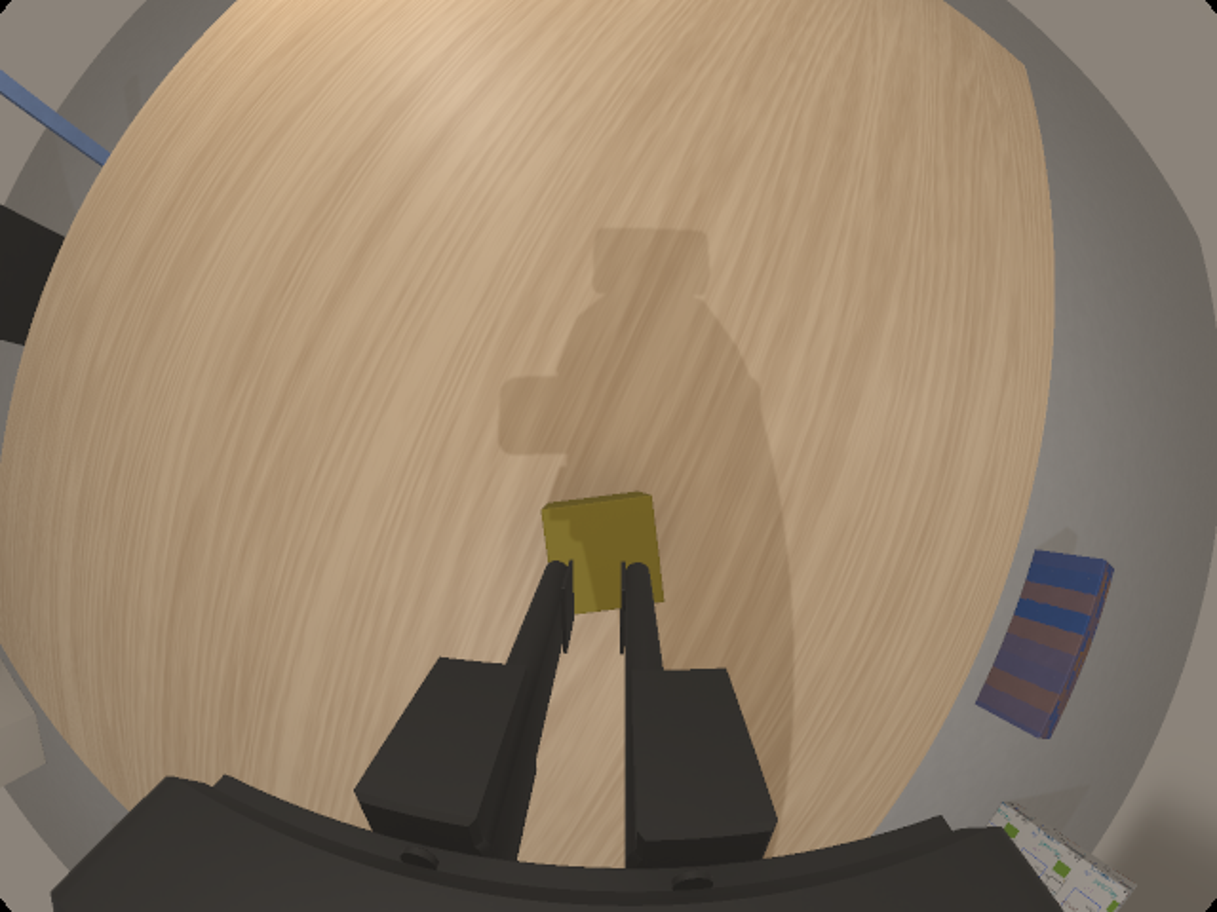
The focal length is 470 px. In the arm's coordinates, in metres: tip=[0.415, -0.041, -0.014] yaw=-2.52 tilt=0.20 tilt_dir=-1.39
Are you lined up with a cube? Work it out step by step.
Cube: at (603, 544)
Spot straight below the gripper: (592, 561)
Offset right in the picture: about 0.004 m
Offset up in the picture: about 0.008 m
Picture right, in the arm's axes = (cos(yaw), sin(yaw)) = (cos(-2.52), sin(-2.52)) = (-0.813, -0.582)
Picture up, in the arm's axes = (-sin(yaw), cos(yaw)) = (0.582, -0.813)
Move = offset right * picture right + offset up * picture up = 0.004 * (-0.813, -0.582) + 0.008 * (0.582, -0.813) = (0.001, -0.009) m
New position = tip + move = (0.415, -0.041) + (0.001, -0.009) = (0.416, -0.050) m
Distance to move = sqrt(0.001^2 + (-0.009)^2) = 0.009 m
Lined up (within 0.02 m)? 0.009 < 0.02, so yes
